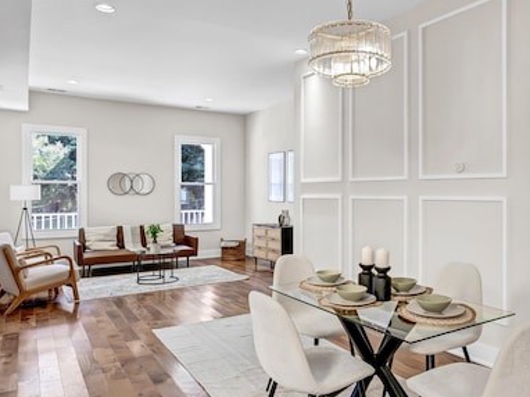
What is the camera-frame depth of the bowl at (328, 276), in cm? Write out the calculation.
Edge pixels: (315, 274), (341, 276)
Actual size across the line of sight: about 15.0 cm
Size in the image = sqrt((341 - 315)^2 + (276 - 274)^2) = 26 px
Focal length: about 450 px
Distance from the camera = focal length * actual size / size in the image = 450 * 15.0 / 26 = 259.6 cm
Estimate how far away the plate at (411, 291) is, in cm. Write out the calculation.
Edge pixels: (392, 291), (431, 289)
Actual size across the line of sight: about 21.2 cm
Size in the image = sqrt((431 - 392)^2 + (291 - 289)^2) = 39 px
Distance from the camera = focal length * actual size / size in the image = 450 * 21.2 / 39 = 244.6 cm
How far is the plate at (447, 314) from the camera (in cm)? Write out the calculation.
Edge pixels: (404, 308), (465, 311)
Actual size across the line of sight: about 27.8 cm
Size in the image = sqrt((465 - 404)^2 + (311 - 308)^2) = 61 px
Distance from the camera = focal length * actual size / size in the image = 450 * 27.8 / 61 = 205.1 cm
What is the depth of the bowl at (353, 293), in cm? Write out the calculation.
Edge pixels: (337, 289), (366, 296)
Actual size across the line of sight: about 15.1 cm
Size in the image = sqrt((366 - 337)^2 + (296 - 289)^2) = 30 px
Distance from the camera = focal length * actual size / size in the image = 450 * 15.1 / 30 = 226.5 cm
